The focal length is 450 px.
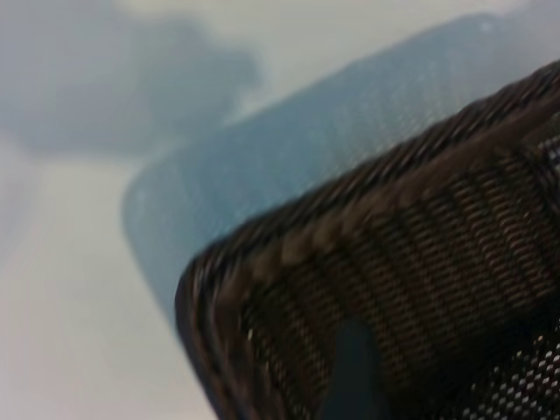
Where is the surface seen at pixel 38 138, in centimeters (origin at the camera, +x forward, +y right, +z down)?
(24.3, -13.2, -3.2)

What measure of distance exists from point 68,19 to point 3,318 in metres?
0.164

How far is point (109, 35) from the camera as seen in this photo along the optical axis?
0.244 metres

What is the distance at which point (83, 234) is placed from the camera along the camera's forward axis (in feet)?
0.820

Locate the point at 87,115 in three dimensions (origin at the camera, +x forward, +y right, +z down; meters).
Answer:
(0.246, -0.107, -0.045)

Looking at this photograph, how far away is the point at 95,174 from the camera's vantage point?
24.9 centimetres

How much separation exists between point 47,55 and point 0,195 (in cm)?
7.9

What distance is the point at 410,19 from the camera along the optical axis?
0.865ft

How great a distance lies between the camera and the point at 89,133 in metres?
0.247

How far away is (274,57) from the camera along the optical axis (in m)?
0.256

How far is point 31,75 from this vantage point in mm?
241

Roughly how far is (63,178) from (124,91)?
0.058 metres

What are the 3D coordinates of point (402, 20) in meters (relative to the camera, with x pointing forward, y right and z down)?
(0.263, 0.068, -0.103)

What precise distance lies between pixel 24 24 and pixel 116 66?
50mm

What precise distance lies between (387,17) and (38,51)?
0.630ft

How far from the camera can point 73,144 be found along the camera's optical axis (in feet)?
0.807

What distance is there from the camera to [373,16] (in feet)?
0.854

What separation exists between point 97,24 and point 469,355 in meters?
0.278
